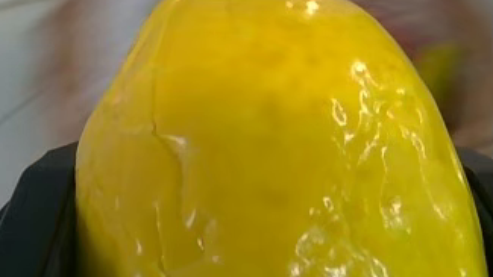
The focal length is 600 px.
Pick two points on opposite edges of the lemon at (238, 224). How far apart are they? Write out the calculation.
Actual size: about 4.5 cm
Edge pixels: (79, 224), (478, 224)
Apparent size = 478 - 79 = 399 px
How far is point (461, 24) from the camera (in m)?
0.265
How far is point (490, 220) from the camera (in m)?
0.070
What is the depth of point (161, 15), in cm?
7.9
